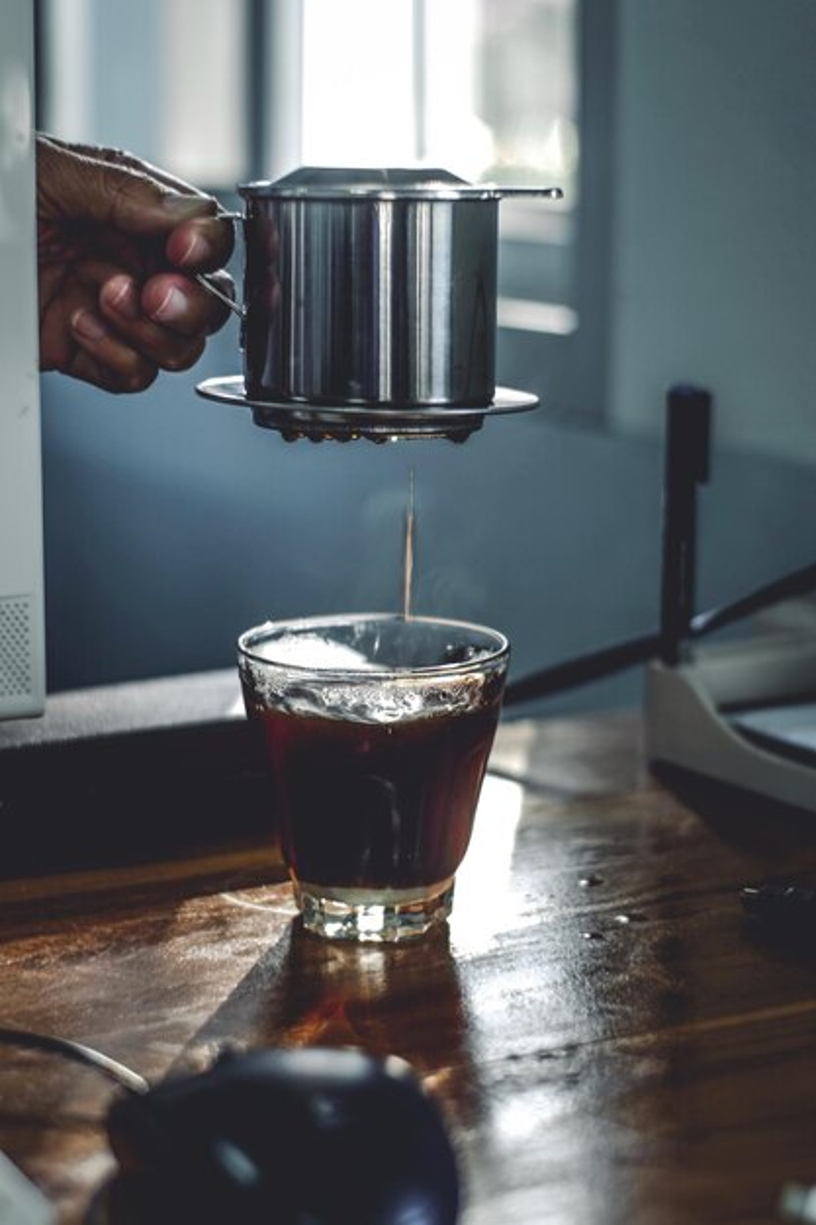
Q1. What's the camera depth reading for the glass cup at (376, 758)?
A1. ~31.5 inches

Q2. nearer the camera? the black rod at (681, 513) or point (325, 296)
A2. point (325, 296)

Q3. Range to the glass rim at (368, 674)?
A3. ~31.2 inches

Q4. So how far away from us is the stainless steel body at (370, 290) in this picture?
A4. ~31.2 inches

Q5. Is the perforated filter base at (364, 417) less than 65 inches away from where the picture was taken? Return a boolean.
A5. true

